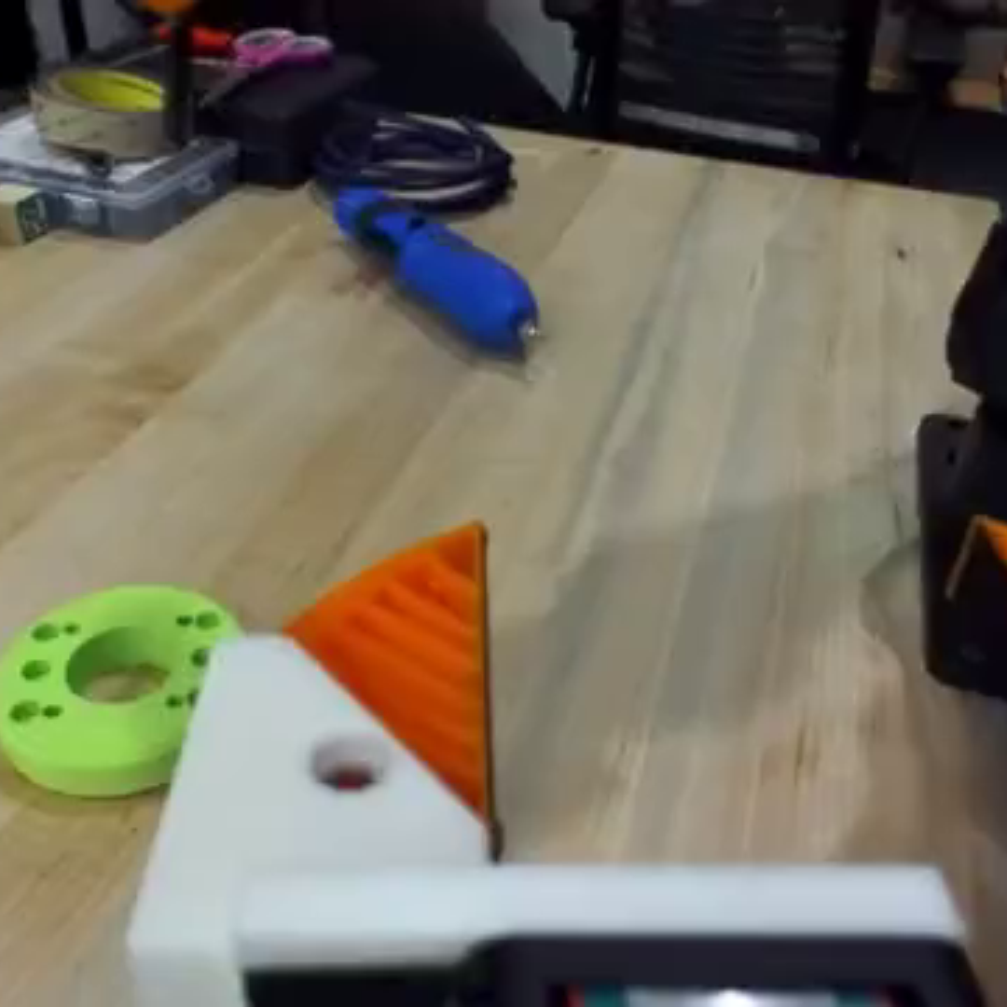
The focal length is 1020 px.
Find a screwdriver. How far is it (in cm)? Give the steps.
Position in the image: (460, 281)
Edges: (414, 296), (463, 239)
Span in pixels = √((463 - 414)² + (296 - 239)²) = 75 px
Real span ≈ 4.5 cm
Distance = focal length · real span / span in pixels = 1020 · 4.5 / 75 = 61.2 cm
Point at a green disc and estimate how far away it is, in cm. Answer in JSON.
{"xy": [93, 686], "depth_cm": 37.3}
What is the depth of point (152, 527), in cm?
45.1
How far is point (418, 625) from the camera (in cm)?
16.3
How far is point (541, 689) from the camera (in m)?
0.39
